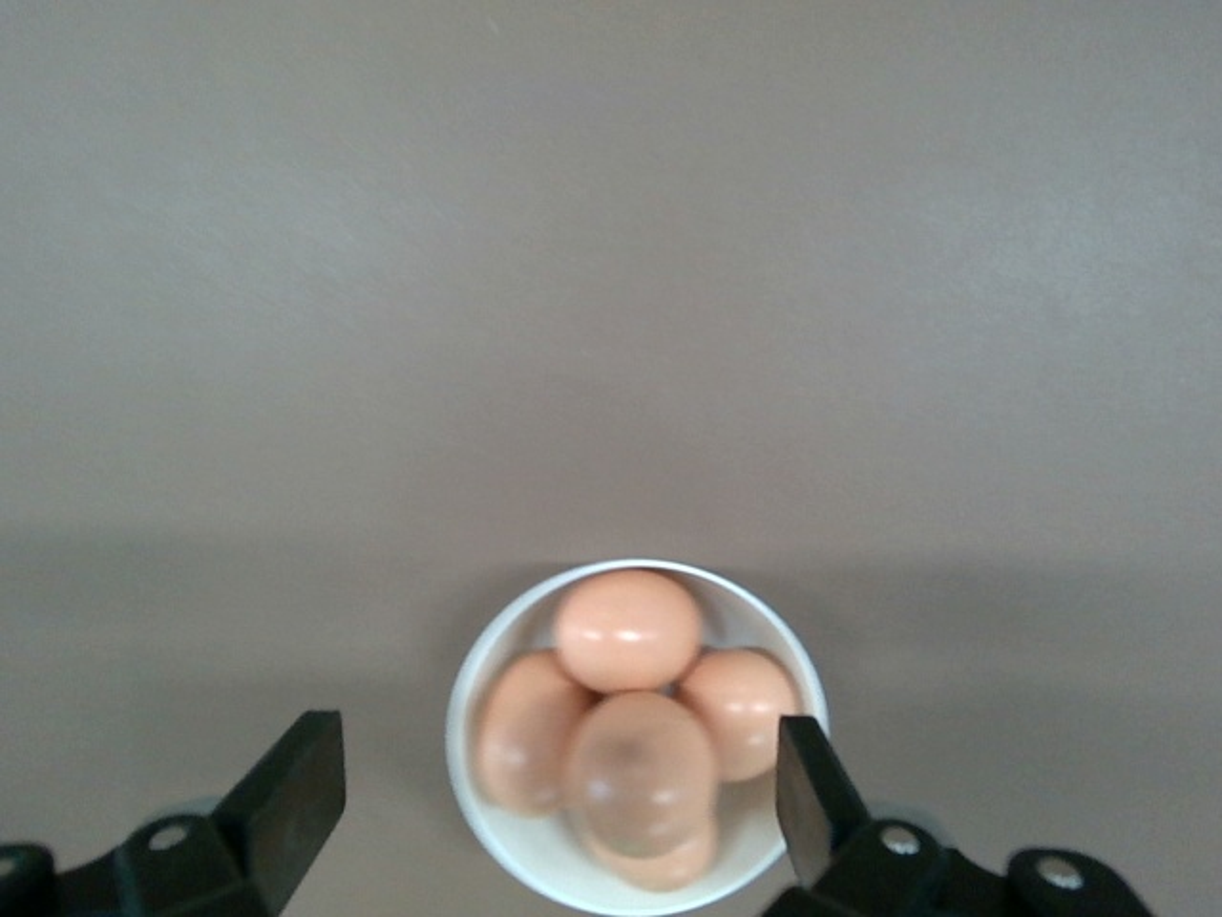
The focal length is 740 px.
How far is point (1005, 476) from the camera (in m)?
0.27
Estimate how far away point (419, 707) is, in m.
0.28
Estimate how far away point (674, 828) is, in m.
0.20
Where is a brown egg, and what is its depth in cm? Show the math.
Location: (625, 621)
Opposite edges: (556, 636), (699, 624)
Size in pixels = √((699 − 556)² + (636 − 624)²) = 144 px
Real size ≈ 4.6 cm
Distance from the camera = focal length × real size ÷ size in pixels = 740 × 4.6 ÷ 144 = 23.6 cm
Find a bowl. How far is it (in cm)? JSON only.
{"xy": [541, 851], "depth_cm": 24.3}
